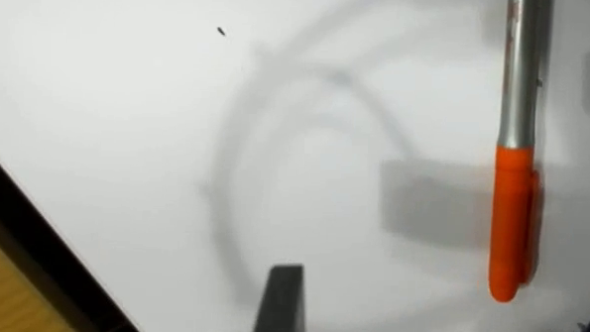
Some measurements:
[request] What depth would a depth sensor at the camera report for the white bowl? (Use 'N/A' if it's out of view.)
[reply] N/A
[request] Estimate depth: the point at (338, 57).
[reply] 256 millimetres.
[request] Locate the flat white table and estimate the distance from the camera (millimeters). (Use 'N/A' if it's out of view.)
[reply] (64, 51), 285 millimetres
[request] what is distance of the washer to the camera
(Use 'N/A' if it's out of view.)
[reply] N/A
[request] At which pixel can you see the slim orange-and-silver pen, and how far away, in millimeters? (Use 'N/A' if it's out of view.)
[reply] (519, 80), 238 millimetres
